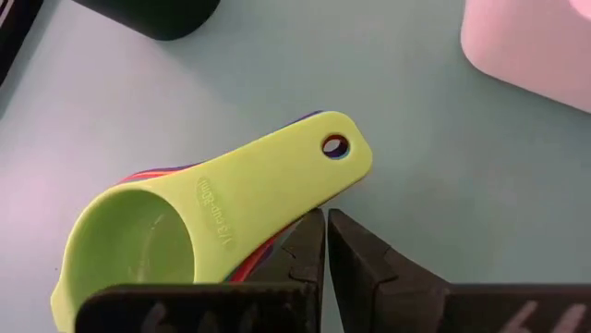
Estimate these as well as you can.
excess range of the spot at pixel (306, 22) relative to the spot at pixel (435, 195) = 3.5 cm
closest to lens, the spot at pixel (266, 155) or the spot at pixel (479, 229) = the spot at pixel (266, 155)
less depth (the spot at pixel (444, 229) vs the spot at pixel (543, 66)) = the spot at pixel (543, 66)
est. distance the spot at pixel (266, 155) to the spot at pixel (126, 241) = 7.8 cm
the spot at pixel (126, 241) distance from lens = 12.8 cm
